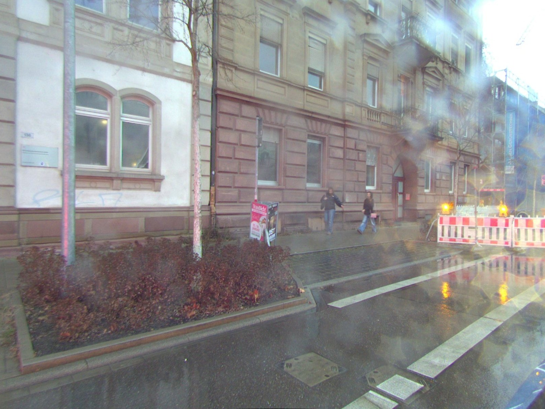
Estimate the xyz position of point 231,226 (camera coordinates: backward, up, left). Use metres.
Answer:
(-10.43, -0.65, 1.25)

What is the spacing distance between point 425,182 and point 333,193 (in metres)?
8.34

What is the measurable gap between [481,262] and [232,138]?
889 centimetres

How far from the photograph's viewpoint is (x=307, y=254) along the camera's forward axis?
868 centimetres

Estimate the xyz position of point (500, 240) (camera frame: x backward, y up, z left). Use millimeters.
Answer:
(-10826, -1123, -7332)

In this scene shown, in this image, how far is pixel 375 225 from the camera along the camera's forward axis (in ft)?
42.5

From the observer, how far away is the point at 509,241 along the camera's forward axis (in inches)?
423

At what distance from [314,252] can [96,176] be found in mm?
5688

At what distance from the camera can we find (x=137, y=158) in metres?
8.94

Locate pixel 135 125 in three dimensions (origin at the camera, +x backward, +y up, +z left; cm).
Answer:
(-887, 199, 358)

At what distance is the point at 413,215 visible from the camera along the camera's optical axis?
17869 mm

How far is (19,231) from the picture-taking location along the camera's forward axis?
7.19 m

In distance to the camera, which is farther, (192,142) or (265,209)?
(192,142)

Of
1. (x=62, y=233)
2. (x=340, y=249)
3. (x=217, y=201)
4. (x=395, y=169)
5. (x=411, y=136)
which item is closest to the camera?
(x=62, y=233)

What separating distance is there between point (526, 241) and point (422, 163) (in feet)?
26.1

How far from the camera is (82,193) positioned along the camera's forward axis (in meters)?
8.00

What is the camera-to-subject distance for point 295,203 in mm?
12171

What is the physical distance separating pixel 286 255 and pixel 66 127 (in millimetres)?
5864

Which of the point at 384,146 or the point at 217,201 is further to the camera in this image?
the point at 384,146

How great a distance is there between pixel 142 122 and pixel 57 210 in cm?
295

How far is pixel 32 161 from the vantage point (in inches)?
290

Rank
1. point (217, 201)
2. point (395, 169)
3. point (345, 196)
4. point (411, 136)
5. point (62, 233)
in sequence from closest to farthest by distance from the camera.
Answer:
point (62, 233) → point (217, 201) → point (345, 196) → point (411, 136) → point (395, 169)
